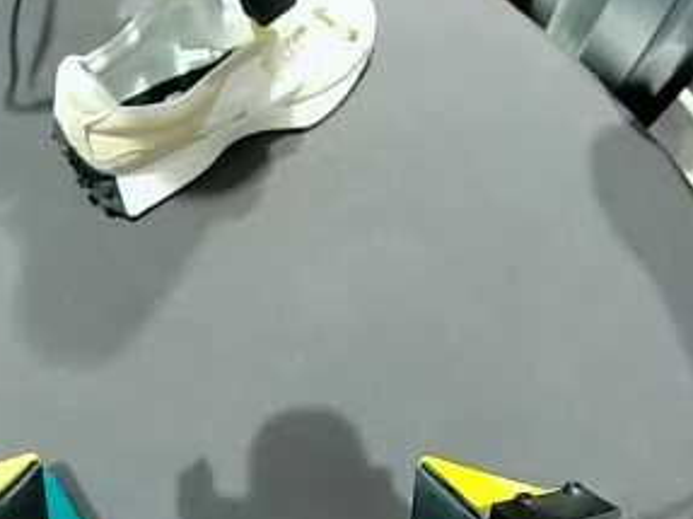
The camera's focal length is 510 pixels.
1. Say which is nearer to the lens: the point at <595, 160> or the shoe at <225, 95>.
the shoe at <225, 95>
2. Measure how far the shoe at <225, 95> and the point at <44, 203> are from each other. Use cm.
16.6 centimetres
3. The point at <392, 117> or the point at <592, 455>, farther from camera?
the point at <392, 117>
4. The point at <141, 413> or the point at <44, 203>: which one is nearer the camera?
the point at <141, 413>
5. Relative to the camera, is the point at <662, 172> nearer than the point at <237, 252>? Yes or no?
no
